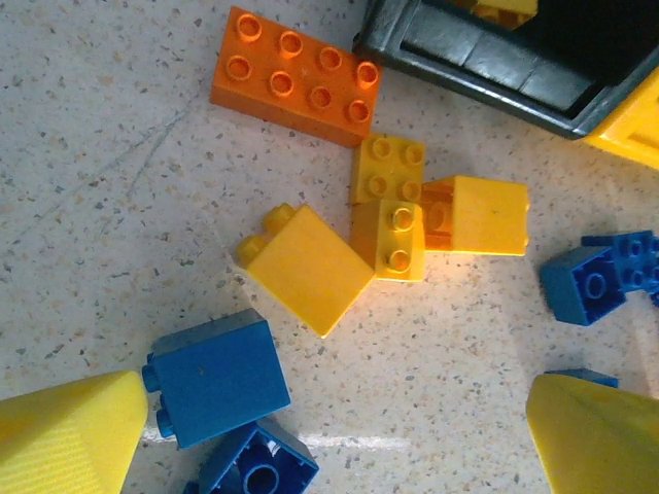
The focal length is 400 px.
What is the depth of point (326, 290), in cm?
14.4
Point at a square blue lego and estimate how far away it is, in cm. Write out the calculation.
Pixel: (216, 369)
Endpoints: (160, 396), (277, 359)
Apparent size = sqrt((277 - 160)**2 + (396 - 359)**2) = 123 px
Actual size ~ 3.8 cm
Distance from the camera = focal length * actual size / apparent size = 400 * 3.8 / 123 = 12.4 cm
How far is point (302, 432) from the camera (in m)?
0.174
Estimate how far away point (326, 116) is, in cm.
15.7
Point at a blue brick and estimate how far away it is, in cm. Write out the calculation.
Pixel: (259, 458)
Endpoints: (210, 456), (311, 456)
Apparent size = 311 - 210 = 101 px
Actual size ~ 3.9 cm
Distance from the camera = focal length * actual size / apparent size = 400 * 3.9 / 101 = 15.4 cm
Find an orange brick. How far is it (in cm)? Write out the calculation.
Pixel: (280, 76)
Endpoints: (220, 53), (374, 103)
Apparent size = sqrt((374 - 220)**2 + (103 - 53)**2) = 162 px
Actual size ~ 6.2 cm
Distance from the camera = focal length * actual size / apparent size = 400 * 6.2 / 162 = 15.3 cm
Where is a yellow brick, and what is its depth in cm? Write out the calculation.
Pixel: (307, 267)
Endpoints: (276, 297), (335, 233)
Apparent size = sqrt((335 - 276)**2 + (297 - 233)**2) = 87 px
Actual size ~ 3.1 cm
Distance from the camera = focal length * actual size / apparent size = 400 * 3.1 / 87 = 14.3 cm
